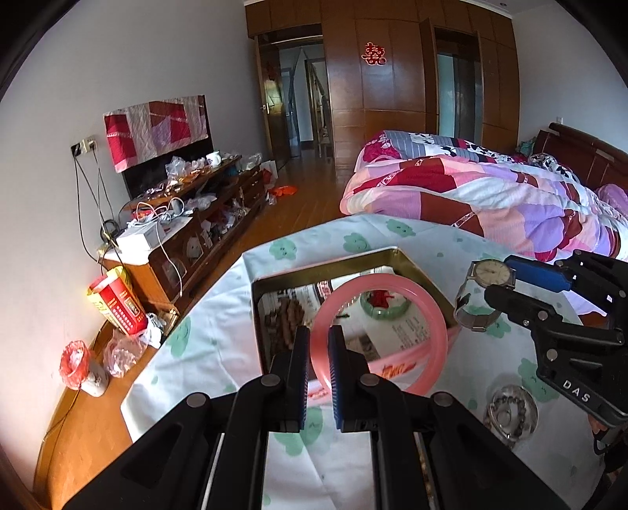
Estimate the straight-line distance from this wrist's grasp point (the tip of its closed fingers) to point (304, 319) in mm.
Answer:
154

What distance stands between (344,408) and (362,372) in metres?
0.019

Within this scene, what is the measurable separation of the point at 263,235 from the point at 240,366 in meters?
1.538

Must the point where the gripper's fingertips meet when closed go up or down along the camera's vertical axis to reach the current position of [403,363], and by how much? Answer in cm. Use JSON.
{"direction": "down", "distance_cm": 4.9}

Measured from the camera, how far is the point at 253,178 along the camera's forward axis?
1859 mm

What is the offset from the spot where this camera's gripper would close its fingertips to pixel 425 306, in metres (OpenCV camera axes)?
(0.060, -0.015, -0.008)

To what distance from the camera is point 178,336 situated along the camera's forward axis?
0.262 meters

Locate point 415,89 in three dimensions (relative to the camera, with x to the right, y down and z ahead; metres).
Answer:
(1.183, -2.170, 2.114)

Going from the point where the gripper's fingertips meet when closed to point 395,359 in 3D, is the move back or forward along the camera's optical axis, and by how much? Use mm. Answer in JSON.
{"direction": "forward", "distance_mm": 57}

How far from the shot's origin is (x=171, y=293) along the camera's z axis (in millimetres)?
1038

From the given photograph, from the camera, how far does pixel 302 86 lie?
352.6 centimetres

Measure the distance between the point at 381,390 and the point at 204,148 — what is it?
6.450ft

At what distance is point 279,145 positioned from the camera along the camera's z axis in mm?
3155

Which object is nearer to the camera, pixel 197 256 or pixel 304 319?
pixel 304 319

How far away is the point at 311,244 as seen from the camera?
1.313 ft

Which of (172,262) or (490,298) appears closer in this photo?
(490,298)

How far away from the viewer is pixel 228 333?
26.5 cm

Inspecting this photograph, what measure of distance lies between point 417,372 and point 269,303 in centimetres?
19.2

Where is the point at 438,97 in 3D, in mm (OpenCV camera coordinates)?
(1371, -1948, 1940)

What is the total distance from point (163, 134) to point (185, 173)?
1.129 ft

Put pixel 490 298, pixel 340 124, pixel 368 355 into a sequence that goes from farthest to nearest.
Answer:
1. pixel 340 124
2. pixel 368 355
3. pixel 490 298

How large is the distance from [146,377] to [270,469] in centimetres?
18.1

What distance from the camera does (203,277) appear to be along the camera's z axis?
1336 millimetres

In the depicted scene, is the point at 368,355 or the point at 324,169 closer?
the point at 368,355

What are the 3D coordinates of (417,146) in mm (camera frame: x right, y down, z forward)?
(569, -701, 1147)

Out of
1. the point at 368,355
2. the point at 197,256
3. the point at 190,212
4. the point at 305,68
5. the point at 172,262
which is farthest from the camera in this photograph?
the point at 305,68

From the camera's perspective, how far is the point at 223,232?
1.532 metres
